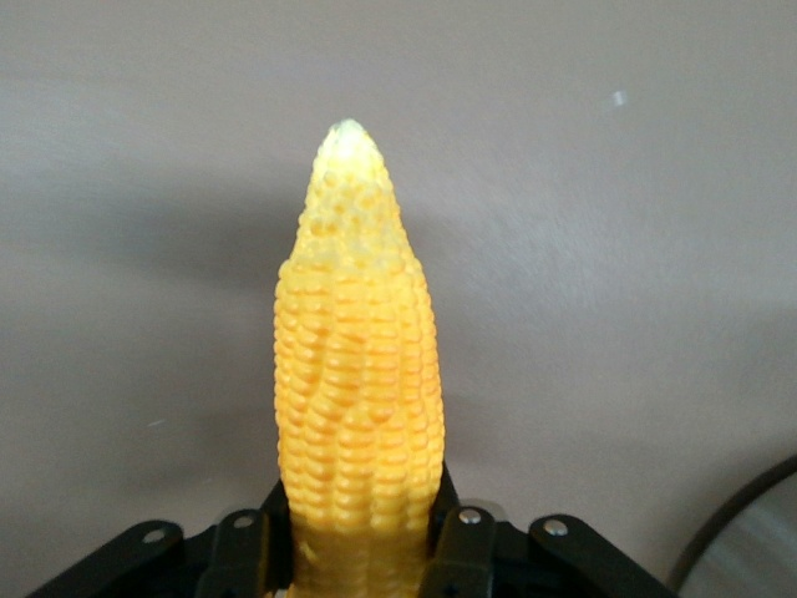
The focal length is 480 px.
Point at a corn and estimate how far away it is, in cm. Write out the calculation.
Pixel: (358, 401)
Edges: (275, 365), (437, 355)
Apparent size = sqrt((437 - 275)^2 + (365 - 355)^2) = 162 px
Physical size ≈ 4.1 cm
Distance = focal length * physical size / apparent size = 480 * 4.1 / 162 = 12.1 cm
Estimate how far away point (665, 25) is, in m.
0.189
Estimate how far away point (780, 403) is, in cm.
20.9
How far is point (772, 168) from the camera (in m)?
0.196
